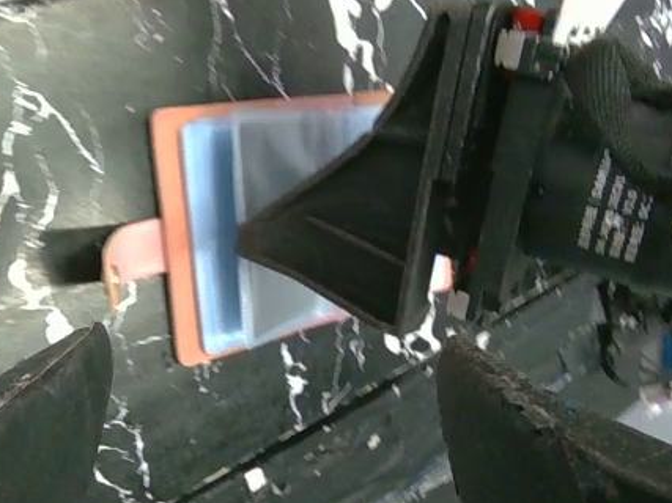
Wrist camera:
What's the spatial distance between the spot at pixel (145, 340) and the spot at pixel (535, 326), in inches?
about 10.7 in

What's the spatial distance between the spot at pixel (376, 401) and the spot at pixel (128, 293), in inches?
about 6.2 in

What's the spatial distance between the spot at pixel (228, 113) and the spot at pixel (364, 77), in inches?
about 3.2 in

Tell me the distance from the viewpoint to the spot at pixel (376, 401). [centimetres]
about 36.2 cm

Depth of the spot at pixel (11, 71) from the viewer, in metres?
about 0.221 m

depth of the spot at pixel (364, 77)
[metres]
about 0.324 m

